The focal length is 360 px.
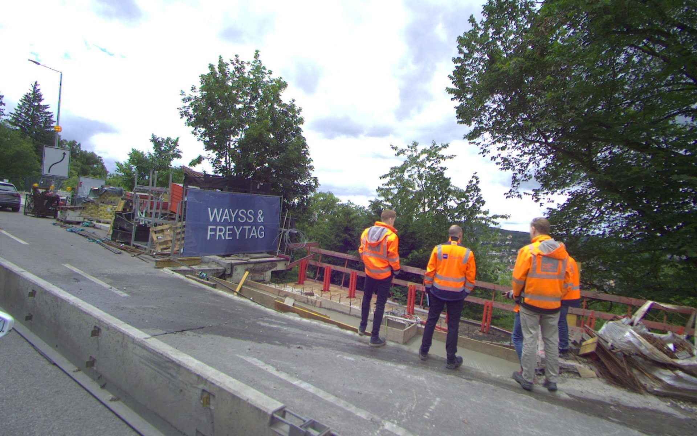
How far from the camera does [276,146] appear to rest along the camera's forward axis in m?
17.2

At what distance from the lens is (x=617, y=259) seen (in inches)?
516

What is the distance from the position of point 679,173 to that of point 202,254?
39.0 ft

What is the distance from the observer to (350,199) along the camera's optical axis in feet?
117

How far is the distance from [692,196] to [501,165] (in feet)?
15.4

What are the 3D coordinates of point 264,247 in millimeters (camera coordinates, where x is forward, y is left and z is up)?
(11747, 2791, -614)

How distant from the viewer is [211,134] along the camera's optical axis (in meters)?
17.0

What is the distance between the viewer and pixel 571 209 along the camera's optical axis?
12721 mm

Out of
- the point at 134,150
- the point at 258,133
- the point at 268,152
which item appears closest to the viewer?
the point at 258,133

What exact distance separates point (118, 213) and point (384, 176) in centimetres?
1068

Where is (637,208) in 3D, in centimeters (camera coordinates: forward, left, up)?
(837, -671, 44)

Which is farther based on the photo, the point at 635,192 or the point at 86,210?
the point at 86,210

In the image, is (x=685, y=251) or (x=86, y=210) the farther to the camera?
(x=86, y=210)

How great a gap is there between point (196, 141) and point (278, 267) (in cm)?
894

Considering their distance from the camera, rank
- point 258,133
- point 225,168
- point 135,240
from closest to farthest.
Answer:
1. point 135,240
2. point 258,133
3. point 225,168

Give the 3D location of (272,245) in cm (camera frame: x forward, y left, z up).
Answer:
(1201, 261, -58)

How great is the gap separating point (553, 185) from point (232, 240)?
34.2ft

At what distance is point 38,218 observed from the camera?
16.4m

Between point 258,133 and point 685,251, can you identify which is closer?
point 685,251

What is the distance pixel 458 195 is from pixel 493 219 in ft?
9.73

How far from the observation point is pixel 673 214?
307 inches

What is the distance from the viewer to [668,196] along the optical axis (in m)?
8.25

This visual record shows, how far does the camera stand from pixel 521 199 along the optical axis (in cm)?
1154
